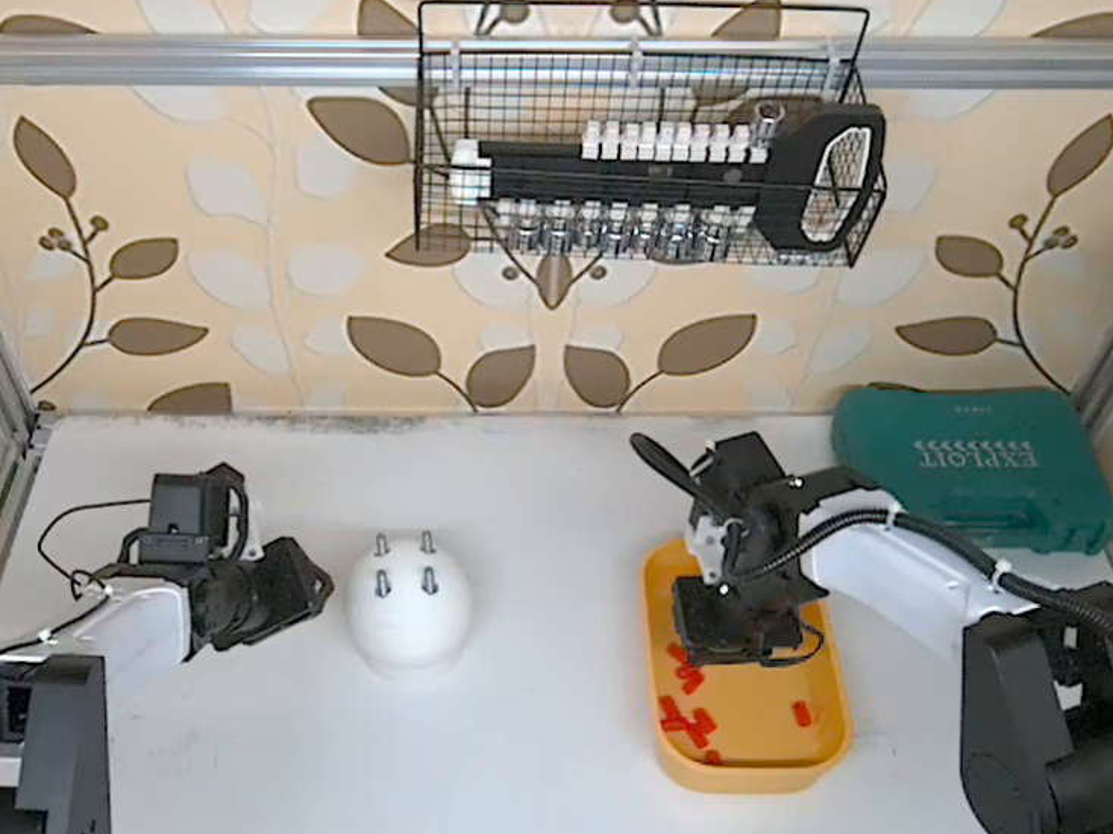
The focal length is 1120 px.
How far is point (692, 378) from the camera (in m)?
1.22
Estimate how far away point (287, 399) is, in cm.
124.3
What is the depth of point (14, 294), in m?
1.15
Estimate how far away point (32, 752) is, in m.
0.52
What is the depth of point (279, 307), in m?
1.16
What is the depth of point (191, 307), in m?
1.14
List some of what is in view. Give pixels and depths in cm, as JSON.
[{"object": "socket set rail black", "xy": [705, 185], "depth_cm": 84.8}]
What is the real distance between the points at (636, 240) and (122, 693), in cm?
53.7
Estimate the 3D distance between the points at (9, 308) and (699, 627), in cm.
77.9
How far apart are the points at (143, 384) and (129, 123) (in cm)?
32.5
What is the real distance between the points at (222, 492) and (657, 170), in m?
0.41
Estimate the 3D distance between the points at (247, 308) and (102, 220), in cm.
16.1
